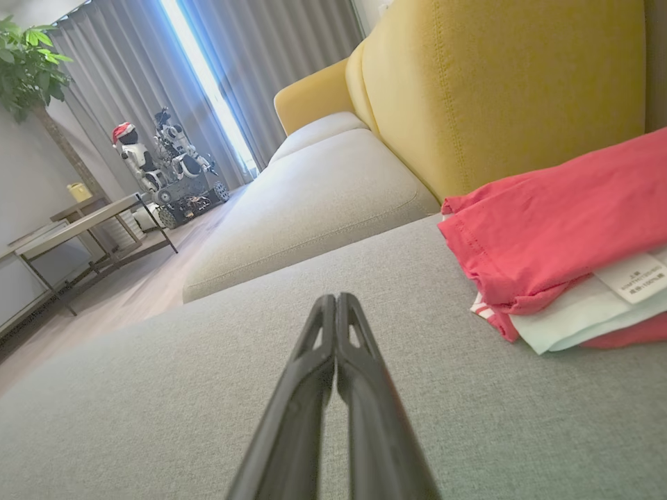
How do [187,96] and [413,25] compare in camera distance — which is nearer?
[413,25]

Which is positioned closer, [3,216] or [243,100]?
[3,216]

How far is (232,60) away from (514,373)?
388.0 cm

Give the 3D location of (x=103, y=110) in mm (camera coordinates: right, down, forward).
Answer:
(-2364, -1437, 3569)

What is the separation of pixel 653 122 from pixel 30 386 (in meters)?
0.999

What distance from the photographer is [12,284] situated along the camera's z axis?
2.061m

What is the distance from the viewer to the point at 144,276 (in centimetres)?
221.1

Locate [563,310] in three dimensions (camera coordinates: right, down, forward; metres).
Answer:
(0.130, 0.034, 0.189)

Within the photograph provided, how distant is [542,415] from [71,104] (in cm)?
463.3

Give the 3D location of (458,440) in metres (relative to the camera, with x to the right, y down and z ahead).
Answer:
(0.065, 0.099, 0.170)

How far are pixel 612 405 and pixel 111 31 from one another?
4416 mm

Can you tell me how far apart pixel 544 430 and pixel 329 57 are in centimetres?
378.0

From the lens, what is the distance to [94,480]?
0.787 feet

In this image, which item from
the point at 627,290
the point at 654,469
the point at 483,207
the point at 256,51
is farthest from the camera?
the point at 256,51

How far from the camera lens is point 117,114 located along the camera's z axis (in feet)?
11.748

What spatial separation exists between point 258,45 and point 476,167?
3474mm

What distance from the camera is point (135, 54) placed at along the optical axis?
3381mm

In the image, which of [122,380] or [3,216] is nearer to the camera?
[122,380]

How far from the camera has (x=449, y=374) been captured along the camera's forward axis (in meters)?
0.204

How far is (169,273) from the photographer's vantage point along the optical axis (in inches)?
80.72

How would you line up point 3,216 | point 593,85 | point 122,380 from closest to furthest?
point 122,380
point 593,85
point 3,216

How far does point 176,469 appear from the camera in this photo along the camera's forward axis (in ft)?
0.722

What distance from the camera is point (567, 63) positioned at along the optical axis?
47.1 centimetres
